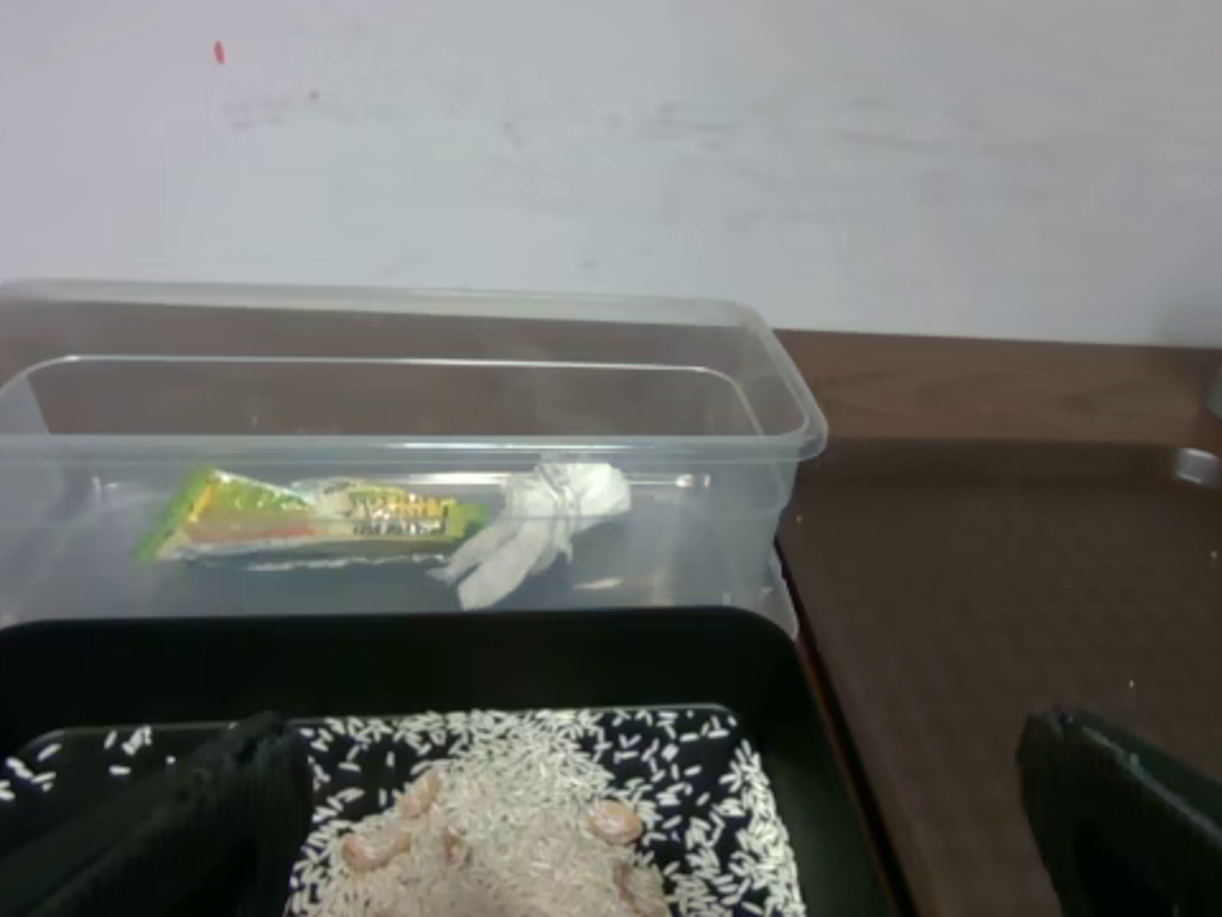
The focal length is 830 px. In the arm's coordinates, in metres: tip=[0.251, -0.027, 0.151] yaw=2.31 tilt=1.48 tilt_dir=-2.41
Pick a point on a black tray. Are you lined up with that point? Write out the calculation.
Black tray: pixel (52, 676)
Where the gripper would land, going straight down: below the picture
Gap right in the picture ≈ -0.181 m
Gap up in the picture ≈ 0.123 m
Picture right, in the arm's axes = (cos(yaw), sin(yaw)) = (cos(2.31), sin(2.31)) = (-0.674, 0.739)
Picture up, in the arm's axes = (-sin(yaw), cos(yaw)) = (-0.739, -0.674)
Move = gap right · picture right + gap up · picture up = -0.181 · (-0.674, 0.739) + 0.123 · (-0.739, -0.674) = (0.031, -0.217) m
New position = tip + move = (0.251, -0.027) + (0.031, -0.217) = (0.282, -0.244) m
Distance to move = √(0.031² + (-0.217)²) = 0.219 m
Lined up (within 0.02 m)? 0.219 ≥ 0.02, so no
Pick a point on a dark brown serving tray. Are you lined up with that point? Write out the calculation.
Dark brown serving tray: pixel (1024, 576)
Where the gripper would land, going straight down: below the picture
Gap right in the picture ≈ 0.186 m
Gap up in the picture ≈ 0.239 m
Picture right, in the arm's axes = (cos(yaw), sin(yaw)) = (cos(2.31), sin(2.31)) = (-0.674, 0.739)
Picture up, in the arm's axes = (-sin(yaw), cos(yaw)) = (-0.739, -0.674)
Move = gap right · picture right + gap up · picture up = 0.186 · (-0.674, 0.739) + 0.239 · (-0.739, -0.674) = (-0.302, -0.024) m
New position = tip + move = (0.251, -0.027) + (-0.302, -0.024) = (-0.051, -0.051) m
Distance to move = √((-0.302)² + (-0.024)²) = 0.303 m
Lined up (within 0.02 m)? 0.303 ≥ 0.02, so no
